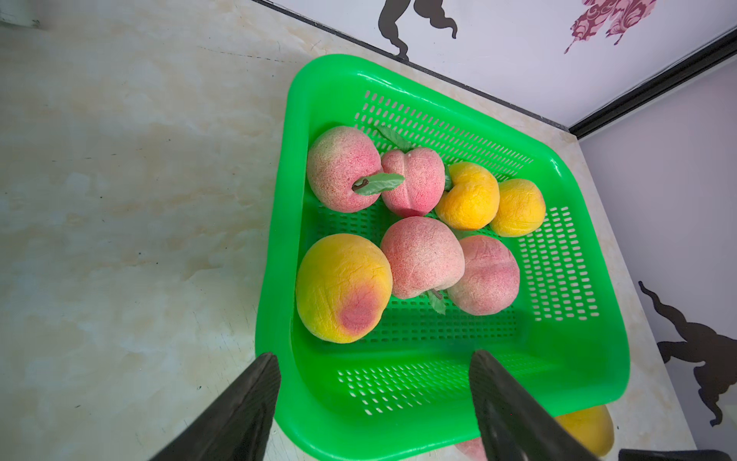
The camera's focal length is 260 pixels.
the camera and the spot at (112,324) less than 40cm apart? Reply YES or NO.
YES
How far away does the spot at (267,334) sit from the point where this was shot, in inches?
~5.0in
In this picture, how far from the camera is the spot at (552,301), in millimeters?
~332mm
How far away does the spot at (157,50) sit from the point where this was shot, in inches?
~9.4in
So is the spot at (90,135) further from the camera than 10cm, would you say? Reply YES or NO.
YES
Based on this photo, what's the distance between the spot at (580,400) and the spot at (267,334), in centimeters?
~25.8cm
